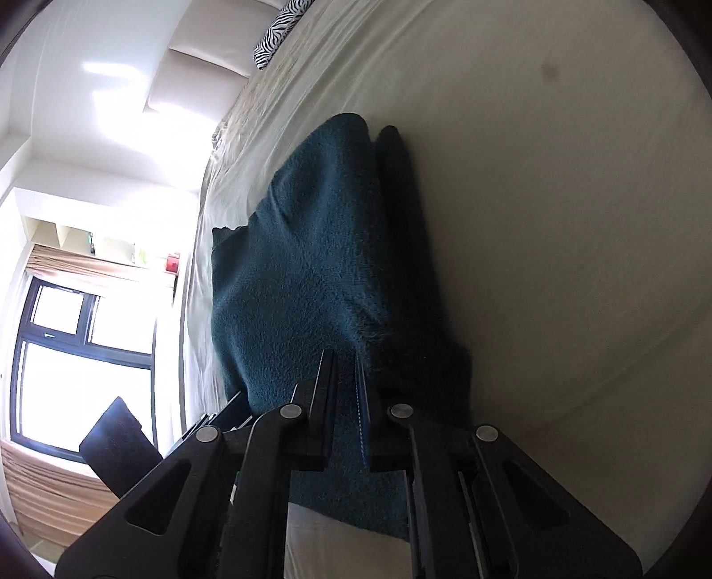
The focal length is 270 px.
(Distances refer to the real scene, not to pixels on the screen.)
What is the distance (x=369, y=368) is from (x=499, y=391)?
0.056 metres

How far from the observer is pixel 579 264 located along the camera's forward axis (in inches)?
3.04

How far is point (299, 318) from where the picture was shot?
0.171m

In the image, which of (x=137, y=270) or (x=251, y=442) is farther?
(x=137, y=270)

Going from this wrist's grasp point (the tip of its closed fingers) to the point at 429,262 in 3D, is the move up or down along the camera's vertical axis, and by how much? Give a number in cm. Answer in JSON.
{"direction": "up", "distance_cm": 4.7}

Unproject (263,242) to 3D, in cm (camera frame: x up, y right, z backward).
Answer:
(3.6, -7.3, -23.1)

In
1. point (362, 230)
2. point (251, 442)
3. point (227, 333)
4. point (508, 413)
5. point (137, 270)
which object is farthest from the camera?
point (137, 270)

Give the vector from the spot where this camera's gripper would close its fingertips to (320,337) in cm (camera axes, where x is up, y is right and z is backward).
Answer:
(0.6, -1.6, -2.4)

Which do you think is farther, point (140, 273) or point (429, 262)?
point (140, 273)

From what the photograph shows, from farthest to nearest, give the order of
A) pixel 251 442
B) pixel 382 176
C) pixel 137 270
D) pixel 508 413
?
pixel 137 270, pixel 382 176, pixel 508 413, pixel 251 442

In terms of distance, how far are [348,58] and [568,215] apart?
1.074ft

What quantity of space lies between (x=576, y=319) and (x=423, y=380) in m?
0.066

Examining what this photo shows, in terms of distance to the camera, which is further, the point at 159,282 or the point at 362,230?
the point at 159,282

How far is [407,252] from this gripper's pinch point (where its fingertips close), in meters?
0.061

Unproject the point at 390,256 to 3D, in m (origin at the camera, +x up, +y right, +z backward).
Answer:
(0.013, 0.020, -0.126)

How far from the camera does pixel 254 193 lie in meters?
0.403

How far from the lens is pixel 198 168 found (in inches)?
71.25

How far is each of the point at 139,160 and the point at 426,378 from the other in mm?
2433

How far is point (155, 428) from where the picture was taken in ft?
5.275

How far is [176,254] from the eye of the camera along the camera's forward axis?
2.150 m

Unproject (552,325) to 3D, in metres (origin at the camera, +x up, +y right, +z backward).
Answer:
(-0.016, 0.078, -0.083)

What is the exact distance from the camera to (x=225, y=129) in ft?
4.140

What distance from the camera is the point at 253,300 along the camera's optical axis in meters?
0.216

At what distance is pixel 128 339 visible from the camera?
6.150 feet

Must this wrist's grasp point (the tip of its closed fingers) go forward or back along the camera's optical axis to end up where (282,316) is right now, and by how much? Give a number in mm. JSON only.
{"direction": "forward", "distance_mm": 56}

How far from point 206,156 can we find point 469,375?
2214 mm

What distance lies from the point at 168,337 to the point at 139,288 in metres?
0.556
